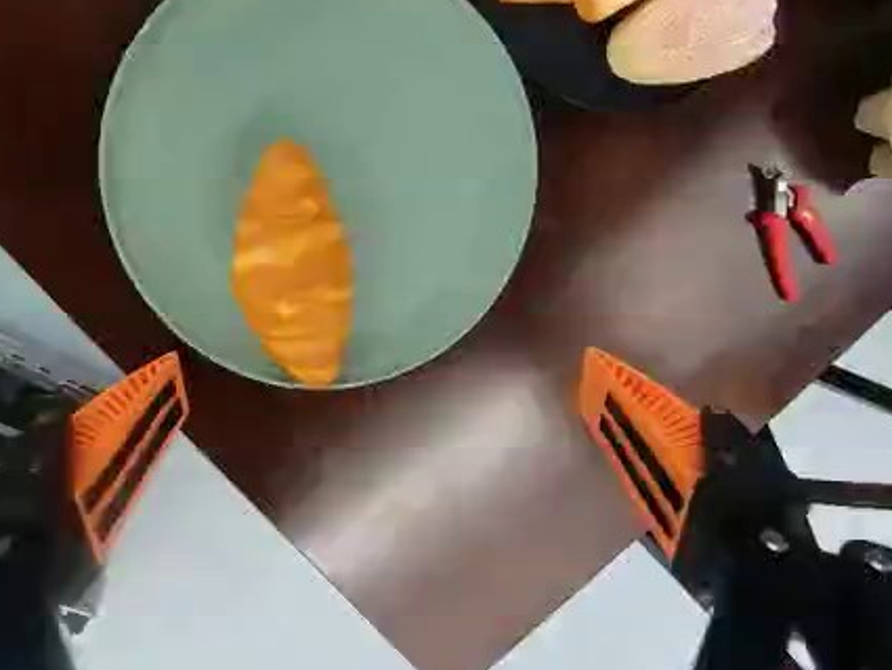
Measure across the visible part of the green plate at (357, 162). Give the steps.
Real span ≈ 25.9 cm
Edge pixels: (99, 162), (536, 162)
Span in pixels = 536 - 99 = 437 px
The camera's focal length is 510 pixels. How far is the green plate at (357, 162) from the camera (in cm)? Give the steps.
Distance = focal length · real span / span in pixels = 510 · 25.9 / 437 = 30.2 cm
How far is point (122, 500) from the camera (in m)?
0.141
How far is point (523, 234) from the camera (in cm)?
33.8
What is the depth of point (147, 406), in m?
0.154
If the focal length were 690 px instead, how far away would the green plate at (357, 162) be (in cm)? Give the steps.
Distance = focal length · real span / span in pixels = 690 · 25.9 / 437 = 40.9 cm
